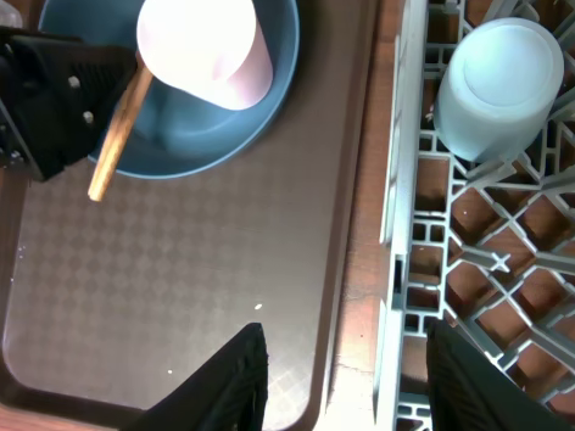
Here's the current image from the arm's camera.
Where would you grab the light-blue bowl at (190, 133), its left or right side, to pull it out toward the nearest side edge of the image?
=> left
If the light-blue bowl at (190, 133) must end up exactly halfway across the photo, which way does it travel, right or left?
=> right
